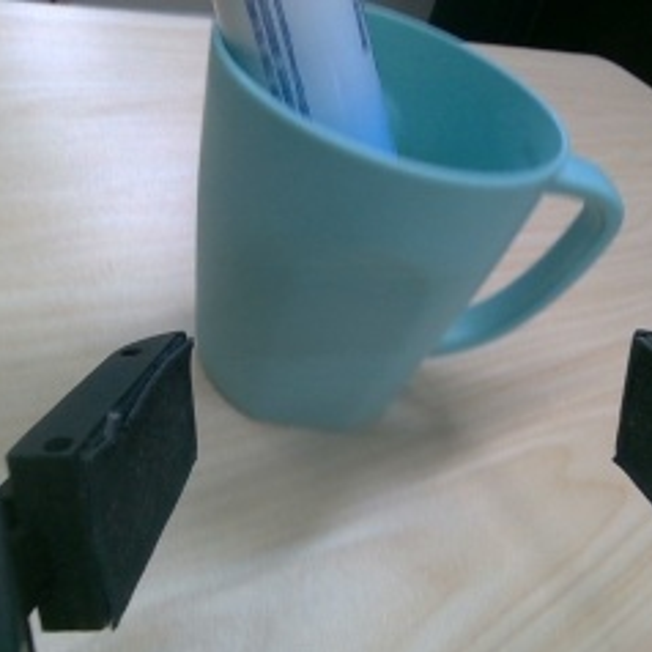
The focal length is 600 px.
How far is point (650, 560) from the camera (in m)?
0.193
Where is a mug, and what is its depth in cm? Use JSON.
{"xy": [357, 236], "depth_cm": 12.2}
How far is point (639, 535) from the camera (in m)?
0.199
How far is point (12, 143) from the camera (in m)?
0.240
